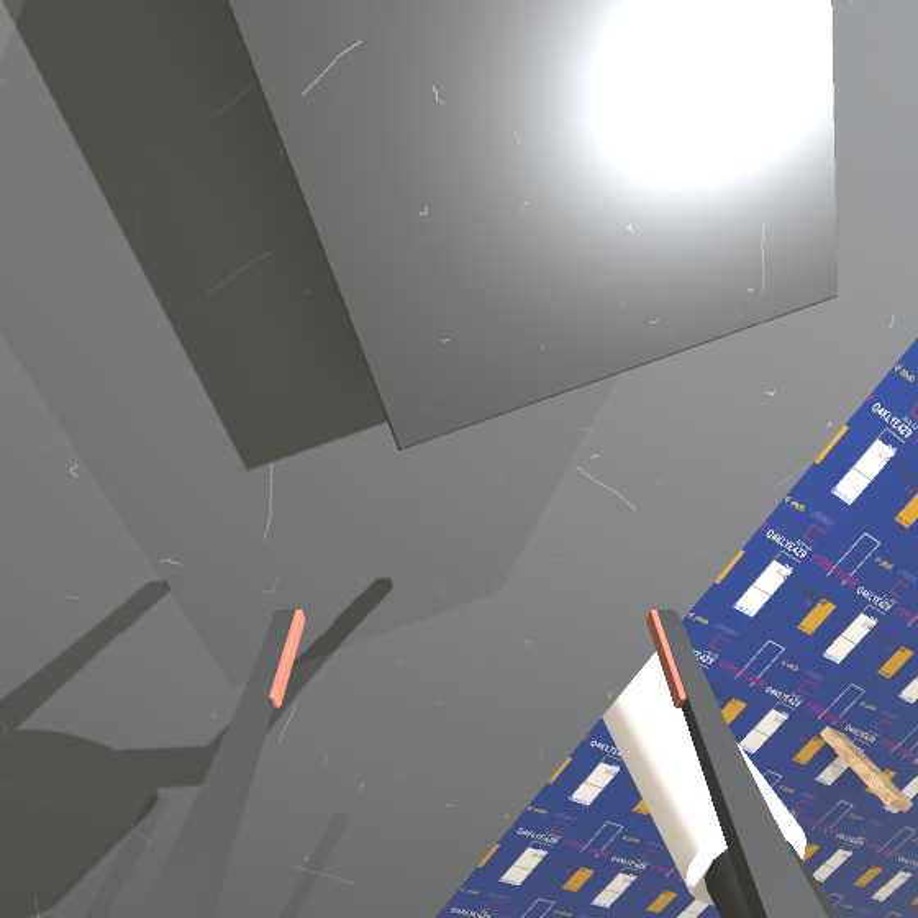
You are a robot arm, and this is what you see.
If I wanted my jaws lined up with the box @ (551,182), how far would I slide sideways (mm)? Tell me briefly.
Probably 17 millimetres to the right.
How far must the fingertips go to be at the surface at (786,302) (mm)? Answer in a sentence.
Distance is 122 millimetres.
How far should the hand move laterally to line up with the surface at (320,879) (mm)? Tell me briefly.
Looks like 92 millimetres to the left.
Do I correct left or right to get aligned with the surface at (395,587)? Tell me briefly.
Should be left.
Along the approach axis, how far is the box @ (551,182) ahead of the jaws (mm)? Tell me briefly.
The box @ (551,182): 50 millimetres.
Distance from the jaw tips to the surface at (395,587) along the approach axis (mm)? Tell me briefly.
Looks like 85 millimetres.
